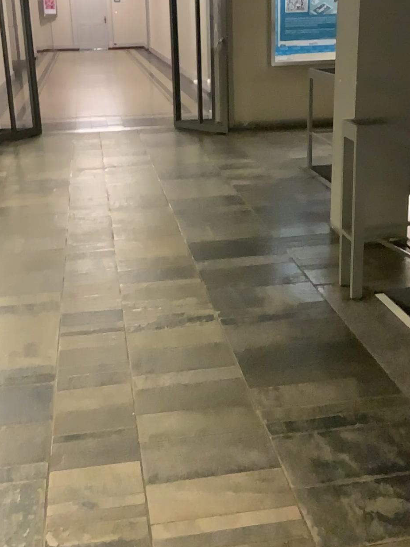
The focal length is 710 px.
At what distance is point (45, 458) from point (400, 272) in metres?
2.30

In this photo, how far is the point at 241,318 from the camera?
346 cm

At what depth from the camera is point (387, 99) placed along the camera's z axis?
4.02 metres

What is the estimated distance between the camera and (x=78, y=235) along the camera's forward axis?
465 cm

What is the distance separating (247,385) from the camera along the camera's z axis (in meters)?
2.90

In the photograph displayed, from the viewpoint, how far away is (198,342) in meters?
3.24

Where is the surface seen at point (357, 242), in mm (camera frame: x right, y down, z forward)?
(850, -174, 3942)

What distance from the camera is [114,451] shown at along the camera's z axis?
2509mm

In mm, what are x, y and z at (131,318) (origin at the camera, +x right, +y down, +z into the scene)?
(-356, 218, 3480)

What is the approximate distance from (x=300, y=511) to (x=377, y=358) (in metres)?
1.03

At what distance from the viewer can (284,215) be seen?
4910mm

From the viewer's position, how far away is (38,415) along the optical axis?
8.95 ft

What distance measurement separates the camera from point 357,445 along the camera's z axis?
2.49m

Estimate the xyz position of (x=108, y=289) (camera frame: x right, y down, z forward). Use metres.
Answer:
(-0.52, 0.08, 3.82)
